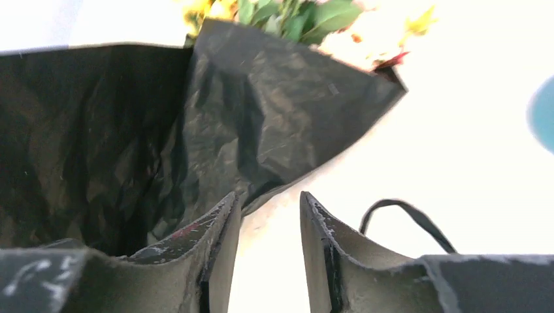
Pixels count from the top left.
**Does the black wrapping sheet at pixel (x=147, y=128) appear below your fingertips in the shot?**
no

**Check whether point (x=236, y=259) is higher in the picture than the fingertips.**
no

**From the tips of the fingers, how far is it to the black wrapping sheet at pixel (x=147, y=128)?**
27.5 cm

